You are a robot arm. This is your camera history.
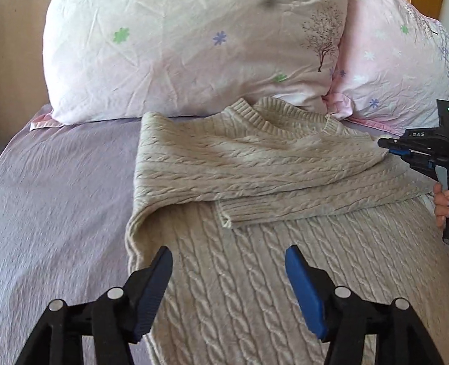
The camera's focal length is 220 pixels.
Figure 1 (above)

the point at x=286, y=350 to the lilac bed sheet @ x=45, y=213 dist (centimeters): 27.4
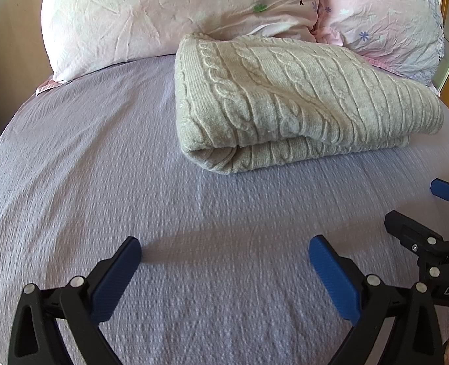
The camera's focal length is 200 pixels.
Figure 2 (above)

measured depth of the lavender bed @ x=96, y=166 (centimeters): 13.9
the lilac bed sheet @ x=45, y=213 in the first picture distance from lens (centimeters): 18.4
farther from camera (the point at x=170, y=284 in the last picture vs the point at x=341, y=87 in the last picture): point at x=341, y=87 in the last picture
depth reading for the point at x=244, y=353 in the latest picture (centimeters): 7.5
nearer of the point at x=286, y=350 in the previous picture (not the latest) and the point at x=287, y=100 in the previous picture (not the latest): point at x=286, y=350 in the previous picture (not the latest)
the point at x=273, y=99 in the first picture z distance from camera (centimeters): 32.4
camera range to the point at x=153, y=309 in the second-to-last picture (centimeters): 7.8
